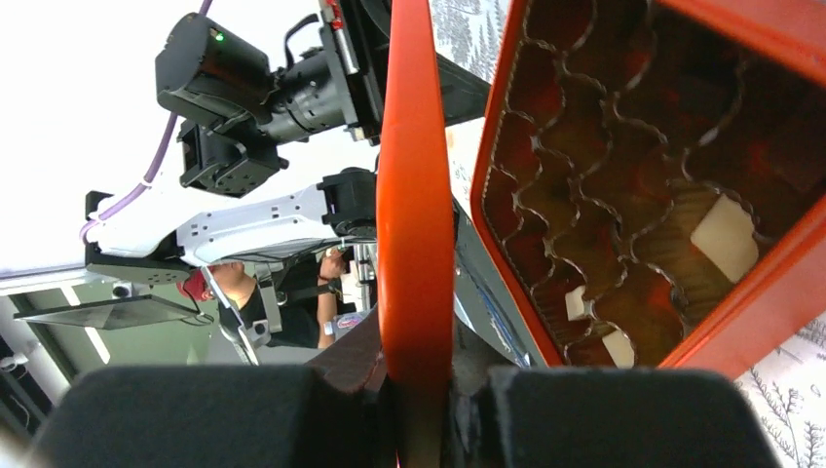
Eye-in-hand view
Prompt: Ignoring left-right and up-down, how far ahead of the fingers along the gripper's pointing direction is the chocolate at [726, 234], in cm?
Response: approx. 3.6 cm

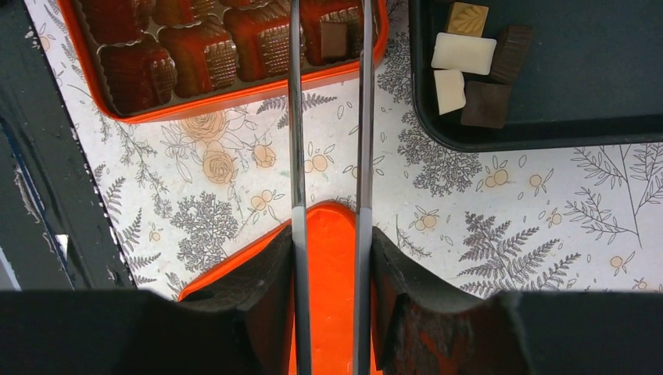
Prompt: Ignoring left-right and up-down, how far ahead of the fingers along the gripper's pointing direction is the dark chocolate at [334, 41], in cm?
Response: approx. 11.4 cm

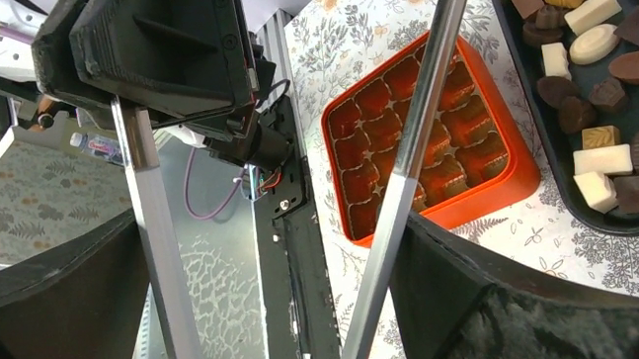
Prompt: Ignoring left-right and up-down, how far ahead of the fingers along the gripper's pointing direction is the chocolate at [590, 40], in cm?
Response: approx. 22.5 cm

